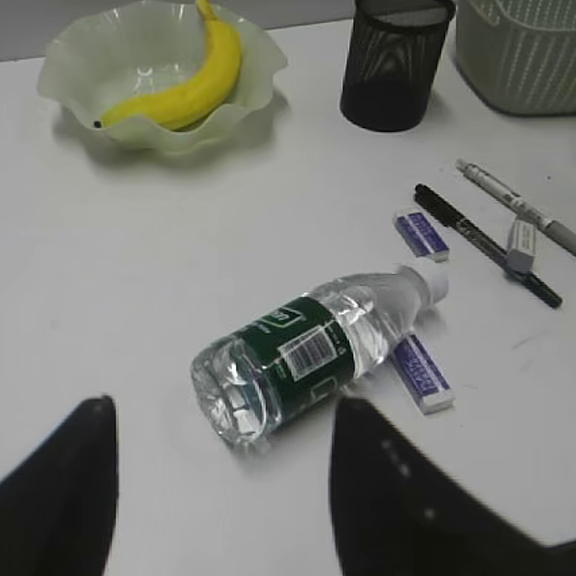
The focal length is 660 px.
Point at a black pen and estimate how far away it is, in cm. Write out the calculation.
Pixel: (433, 204)
Endpoints: (415, 189), (560, 303)
Span in pixels = sqrt((560 - 415)^2 + (303 - 189)^2) = 184 px
Physical span: about 13.6 cm
Depth = focal length * physical span / span in pixels = 660 * 13.6 / 184 = 48.8 cm
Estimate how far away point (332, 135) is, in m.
0.592
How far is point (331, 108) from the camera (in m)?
0.622
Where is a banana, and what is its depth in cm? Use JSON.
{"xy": [185, 103], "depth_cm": 57.5}
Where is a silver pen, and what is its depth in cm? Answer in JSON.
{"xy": [551, 227], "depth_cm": 50.0}
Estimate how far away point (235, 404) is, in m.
0.357
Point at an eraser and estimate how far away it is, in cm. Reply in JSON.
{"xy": [413, 224], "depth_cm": 49.7}
